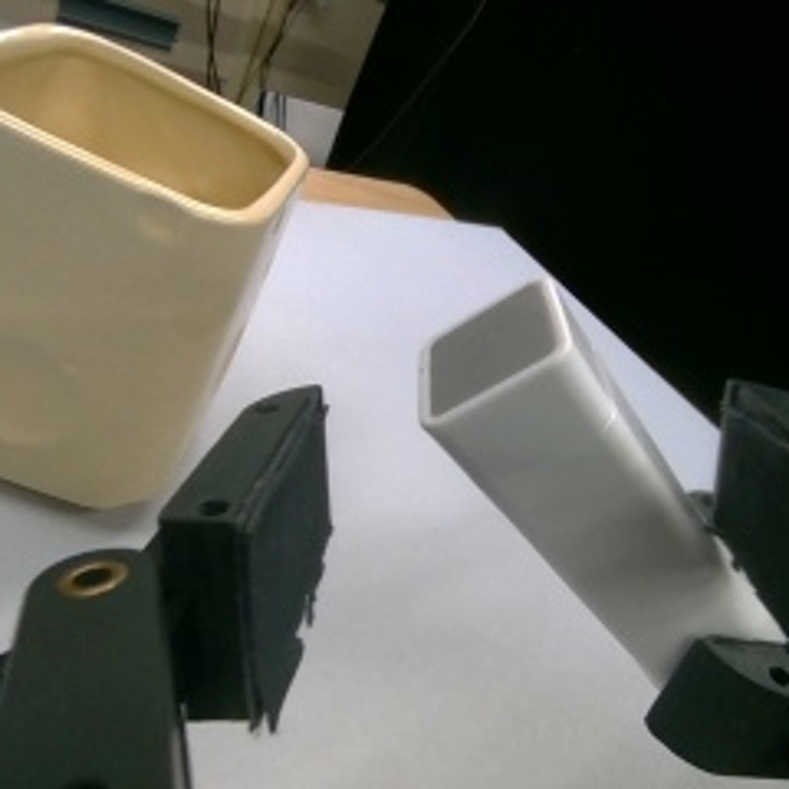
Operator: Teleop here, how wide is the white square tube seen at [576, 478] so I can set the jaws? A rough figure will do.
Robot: 2 cm.
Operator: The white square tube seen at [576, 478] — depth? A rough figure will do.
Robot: 9 cm.
